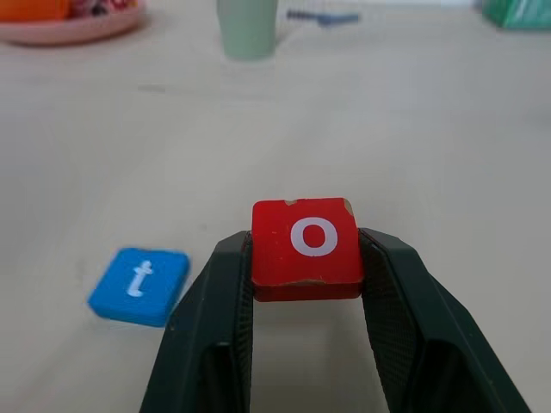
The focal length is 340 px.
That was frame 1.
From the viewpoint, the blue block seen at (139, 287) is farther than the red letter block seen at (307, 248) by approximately 37 millimetres.
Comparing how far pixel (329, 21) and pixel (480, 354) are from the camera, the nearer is pixel (480, 354).
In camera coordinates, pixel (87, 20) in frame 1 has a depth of 365 millimetres.
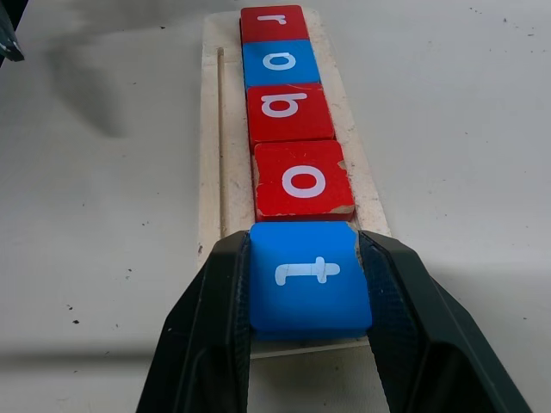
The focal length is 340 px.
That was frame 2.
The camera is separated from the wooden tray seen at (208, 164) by 124 millimetres.
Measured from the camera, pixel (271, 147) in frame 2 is 118 millimetres away.
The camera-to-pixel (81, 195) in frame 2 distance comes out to 122 millimetres.
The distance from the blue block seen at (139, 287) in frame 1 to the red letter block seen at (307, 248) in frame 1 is 74 millimetres.
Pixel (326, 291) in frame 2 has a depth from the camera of 84 millimetres.
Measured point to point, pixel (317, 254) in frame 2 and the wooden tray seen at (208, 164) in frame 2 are 56 millimetres apart.
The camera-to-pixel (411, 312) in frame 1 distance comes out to 63 millimetres.
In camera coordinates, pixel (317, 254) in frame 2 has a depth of 90 millimetres.
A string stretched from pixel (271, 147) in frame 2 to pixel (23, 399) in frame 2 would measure 100 millimetres.
